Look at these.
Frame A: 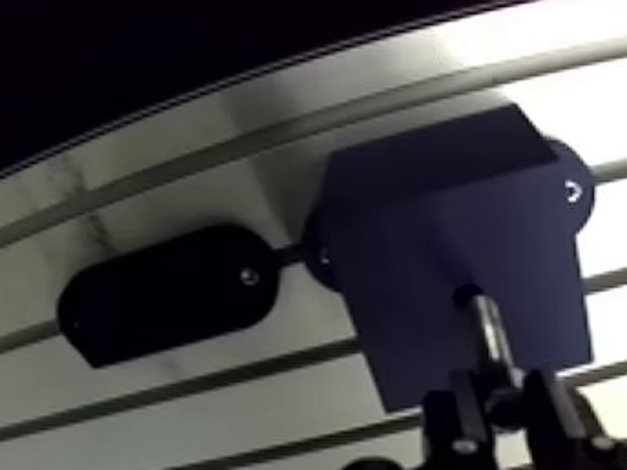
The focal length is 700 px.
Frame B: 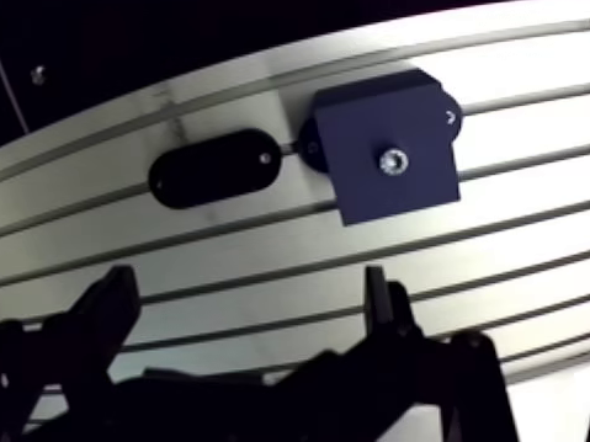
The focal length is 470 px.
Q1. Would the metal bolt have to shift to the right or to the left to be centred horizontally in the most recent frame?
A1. Left.

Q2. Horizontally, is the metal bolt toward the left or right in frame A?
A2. Right.

